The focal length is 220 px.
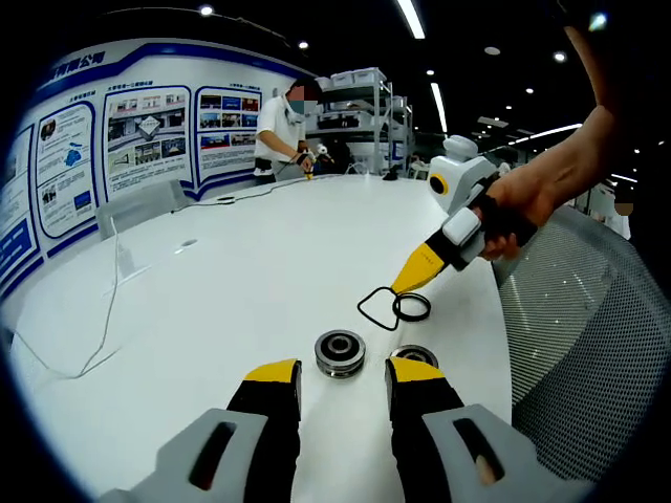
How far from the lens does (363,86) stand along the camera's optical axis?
6.177 ft

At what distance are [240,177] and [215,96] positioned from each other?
1.04m

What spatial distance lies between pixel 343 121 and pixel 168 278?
8.245 feet

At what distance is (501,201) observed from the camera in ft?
0.57

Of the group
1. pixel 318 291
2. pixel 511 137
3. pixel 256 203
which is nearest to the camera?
pixel 318 291

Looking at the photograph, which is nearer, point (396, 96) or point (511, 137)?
point (396, 96)

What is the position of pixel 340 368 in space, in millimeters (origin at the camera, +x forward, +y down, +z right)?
(154, 84, -1)

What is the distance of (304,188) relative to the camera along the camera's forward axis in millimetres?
1071

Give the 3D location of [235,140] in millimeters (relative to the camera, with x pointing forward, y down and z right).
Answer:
(2063, -1322, -1199)

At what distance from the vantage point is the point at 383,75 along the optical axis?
1960mm

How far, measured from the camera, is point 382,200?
2.560 ft

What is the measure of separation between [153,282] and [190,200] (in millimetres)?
2052

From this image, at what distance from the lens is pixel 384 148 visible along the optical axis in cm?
294.9

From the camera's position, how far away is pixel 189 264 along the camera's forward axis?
33.7cm

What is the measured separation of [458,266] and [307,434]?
19.1cm

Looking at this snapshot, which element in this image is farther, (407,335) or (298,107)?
(298,107)

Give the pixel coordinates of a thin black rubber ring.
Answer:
[376,310]

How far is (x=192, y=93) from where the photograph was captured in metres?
1.35
